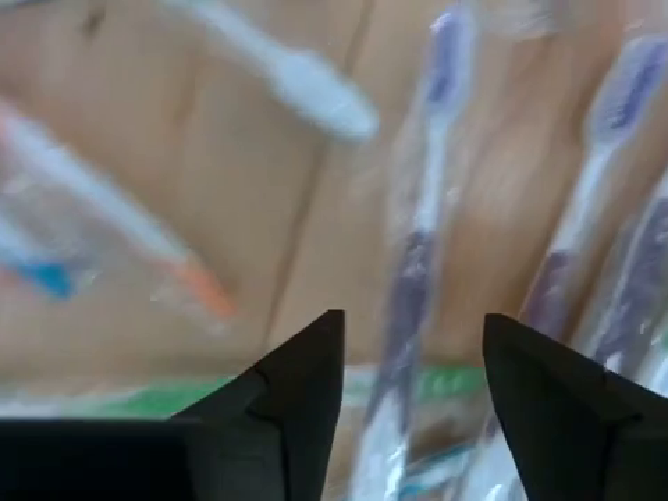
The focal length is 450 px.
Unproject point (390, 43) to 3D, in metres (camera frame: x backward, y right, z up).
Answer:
(-0.131, 0.017, 0.061)

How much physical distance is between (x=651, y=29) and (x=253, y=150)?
12.3cm

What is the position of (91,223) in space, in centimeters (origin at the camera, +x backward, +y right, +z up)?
(-14.5, -7.4, 0.8)

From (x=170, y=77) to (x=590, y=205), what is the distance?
13.2 centimetres

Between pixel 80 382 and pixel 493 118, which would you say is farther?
pixel 80 382

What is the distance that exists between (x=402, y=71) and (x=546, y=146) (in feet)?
0.16

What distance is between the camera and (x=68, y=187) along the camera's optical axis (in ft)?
0.46

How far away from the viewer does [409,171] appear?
137mm

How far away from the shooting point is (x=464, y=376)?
0.14m

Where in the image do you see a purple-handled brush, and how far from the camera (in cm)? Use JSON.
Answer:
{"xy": [412, 301], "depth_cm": 14.3}

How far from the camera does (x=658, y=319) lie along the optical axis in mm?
130

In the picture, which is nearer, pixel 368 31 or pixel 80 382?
pixel 368 31

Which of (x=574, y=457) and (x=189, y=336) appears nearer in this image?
(x=574, y=457)

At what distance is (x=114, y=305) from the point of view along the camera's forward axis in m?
0.15

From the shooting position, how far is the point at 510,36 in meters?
0.13

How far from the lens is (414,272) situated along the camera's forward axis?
0.465 ft

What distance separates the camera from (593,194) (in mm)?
131

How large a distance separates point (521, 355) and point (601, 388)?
0.02m
